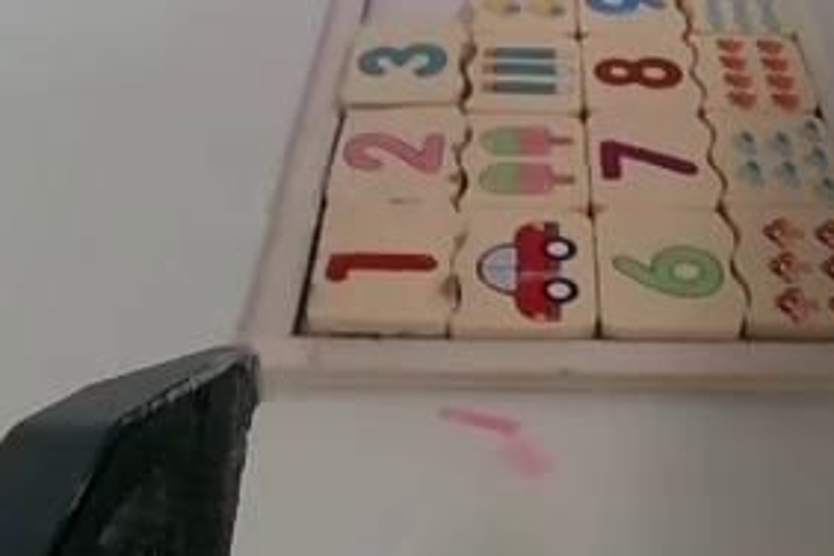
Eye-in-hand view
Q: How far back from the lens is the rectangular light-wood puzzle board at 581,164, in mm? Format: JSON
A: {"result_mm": 257}
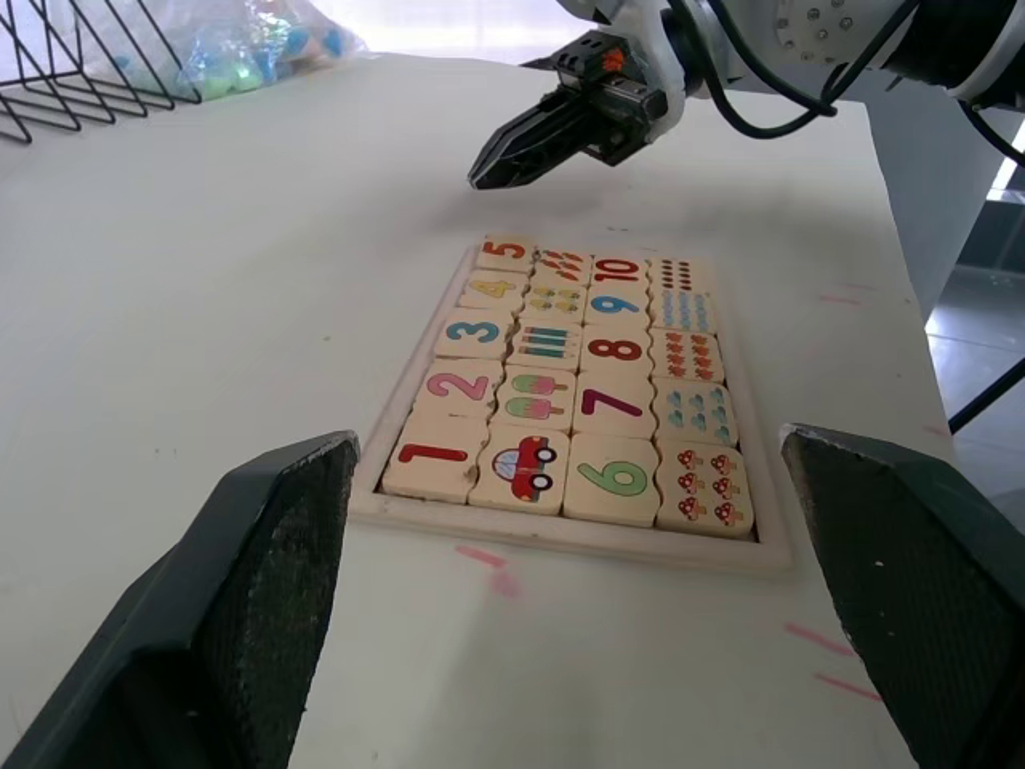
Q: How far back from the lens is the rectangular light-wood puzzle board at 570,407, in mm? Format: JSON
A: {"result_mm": 223}
